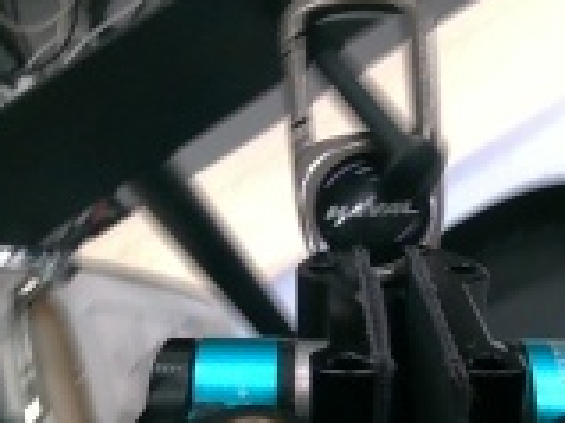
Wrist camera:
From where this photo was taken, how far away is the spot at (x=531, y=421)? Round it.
Approximately 0.08 m.
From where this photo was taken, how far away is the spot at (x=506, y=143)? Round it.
Approximately 0.32 m.
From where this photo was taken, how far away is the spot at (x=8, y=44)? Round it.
Approximately 1.43 m.
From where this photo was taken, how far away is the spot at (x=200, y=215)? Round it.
Approximately 0.16 m.
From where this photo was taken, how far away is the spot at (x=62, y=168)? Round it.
Approximately 0.12 m.
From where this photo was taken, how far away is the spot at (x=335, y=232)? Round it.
Approximately 0.12 m.
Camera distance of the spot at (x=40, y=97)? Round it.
Approximately 0.12 m.
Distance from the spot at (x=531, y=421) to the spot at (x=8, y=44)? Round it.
Approximately 1.48 m.
